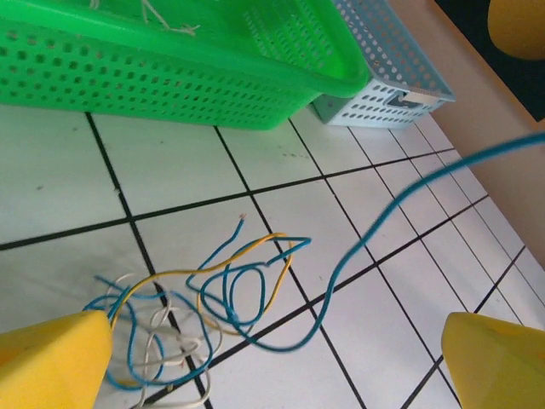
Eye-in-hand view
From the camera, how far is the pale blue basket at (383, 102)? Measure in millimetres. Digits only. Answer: 393
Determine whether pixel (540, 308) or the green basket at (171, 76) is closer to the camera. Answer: green basket at (171, 76)
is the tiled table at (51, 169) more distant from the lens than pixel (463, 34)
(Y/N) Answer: N.
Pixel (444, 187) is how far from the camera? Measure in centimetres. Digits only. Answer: 49.7
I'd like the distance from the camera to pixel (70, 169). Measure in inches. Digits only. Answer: 8.1
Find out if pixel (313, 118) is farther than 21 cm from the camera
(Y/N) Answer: Y.
